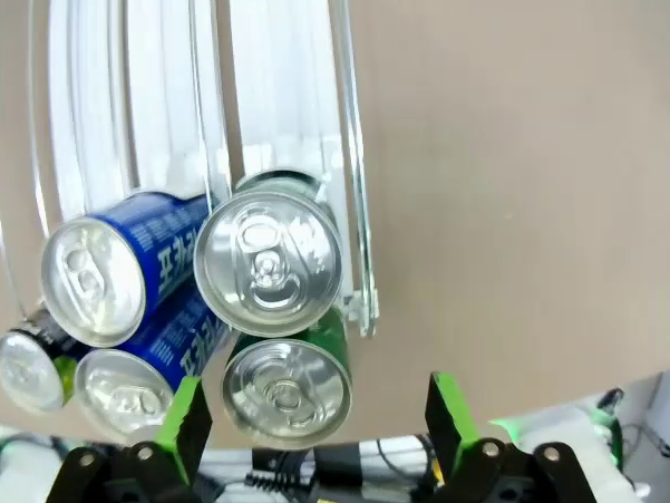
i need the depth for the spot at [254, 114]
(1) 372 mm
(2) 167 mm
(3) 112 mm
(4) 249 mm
(4) 249 mm
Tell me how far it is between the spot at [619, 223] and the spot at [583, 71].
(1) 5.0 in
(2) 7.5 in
(1) 5.0 in
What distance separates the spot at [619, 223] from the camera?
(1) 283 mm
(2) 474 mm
(1) 283 mm
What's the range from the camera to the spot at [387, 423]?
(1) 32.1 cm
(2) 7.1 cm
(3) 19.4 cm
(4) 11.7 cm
(1) 32.1 cm
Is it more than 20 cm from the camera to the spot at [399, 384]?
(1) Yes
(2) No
(1) Yes
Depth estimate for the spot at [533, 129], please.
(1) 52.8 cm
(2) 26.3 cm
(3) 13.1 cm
(2) 26.3 cm
